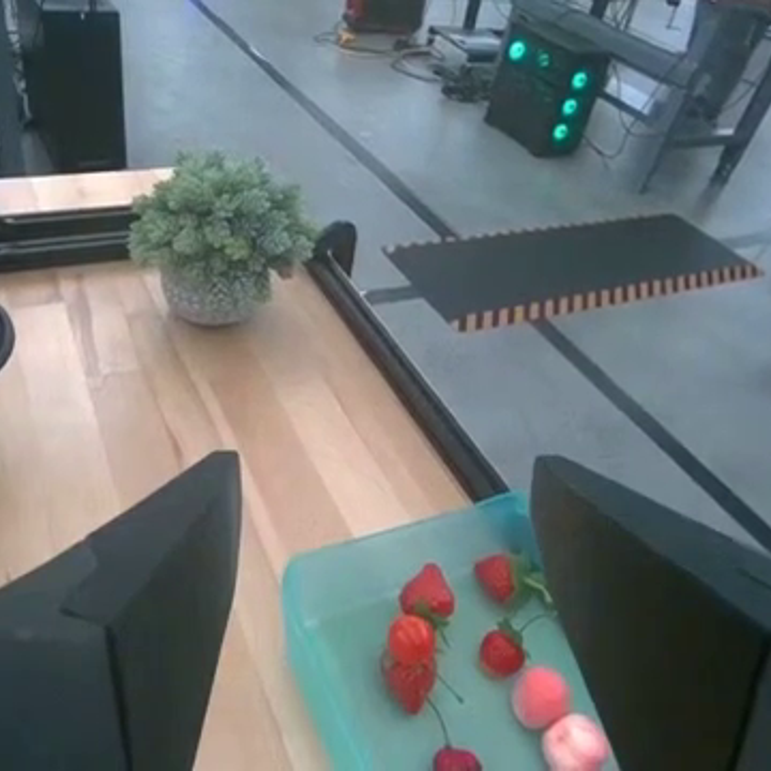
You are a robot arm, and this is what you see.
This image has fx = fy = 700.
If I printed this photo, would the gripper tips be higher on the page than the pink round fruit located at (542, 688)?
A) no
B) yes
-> B) yes
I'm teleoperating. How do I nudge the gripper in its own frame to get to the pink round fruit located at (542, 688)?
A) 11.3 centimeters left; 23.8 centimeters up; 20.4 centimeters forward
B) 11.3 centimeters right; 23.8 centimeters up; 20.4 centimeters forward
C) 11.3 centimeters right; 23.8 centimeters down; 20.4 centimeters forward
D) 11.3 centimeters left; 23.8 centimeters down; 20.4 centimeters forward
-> C) 11.3 centimeters right; 23.8 centimeters down; 20.4 centimeters forward
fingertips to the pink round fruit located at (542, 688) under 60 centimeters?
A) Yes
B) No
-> A) Yes
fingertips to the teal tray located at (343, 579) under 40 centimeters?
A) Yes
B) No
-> A) Yes
